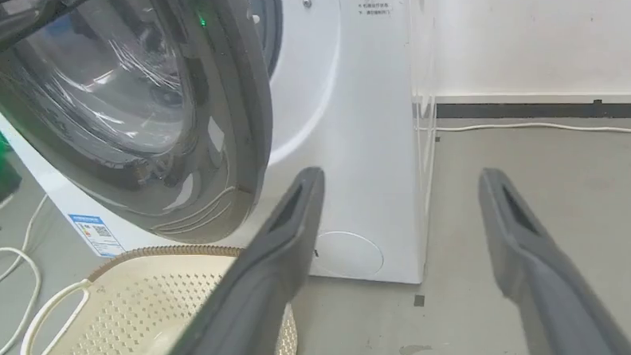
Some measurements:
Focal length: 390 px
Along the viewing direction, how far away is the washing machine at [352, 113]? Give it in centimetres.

~43.3 centimetres

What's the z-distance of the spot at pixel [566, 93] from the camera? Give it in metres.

~0.845 metres

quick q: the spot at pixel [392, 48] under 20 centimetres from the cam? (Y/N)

N

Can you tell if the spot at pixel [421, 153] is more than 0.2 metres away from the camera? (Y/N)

Y

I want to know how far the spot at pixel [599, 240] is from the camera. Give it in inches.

~24.1 inches

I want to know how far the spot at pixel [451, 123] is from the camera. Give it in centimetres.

~97.8 centimetres

